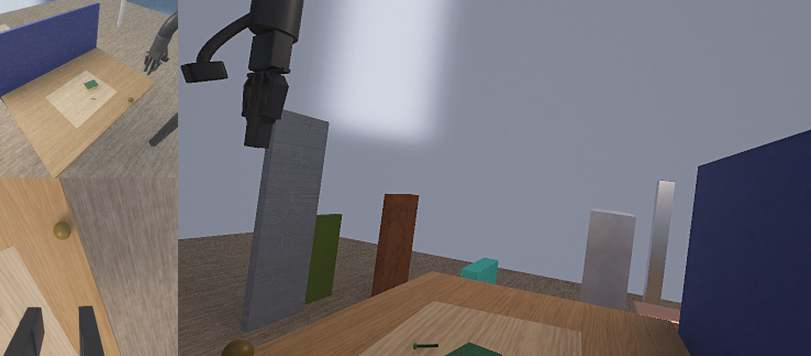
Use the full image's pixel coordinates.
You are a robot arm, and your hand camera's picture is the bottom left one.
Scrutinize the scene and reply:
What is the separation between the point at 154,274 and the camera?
1.39 meters

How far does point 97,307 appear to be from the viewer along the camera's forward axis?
0.47 meters

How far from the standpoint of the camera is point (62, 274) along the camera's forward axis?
427 millimetres

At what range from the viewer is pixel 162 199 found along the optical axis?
1.17 metres

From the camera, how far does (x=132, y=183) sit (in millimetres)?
1124

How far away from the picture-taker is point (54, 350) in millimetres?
527

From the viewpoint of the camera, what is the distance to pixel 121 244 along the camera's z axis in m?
1.28

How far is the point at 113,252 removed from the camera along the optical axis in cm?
129.8

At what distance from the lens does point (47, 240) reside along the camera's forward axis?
1.283ft
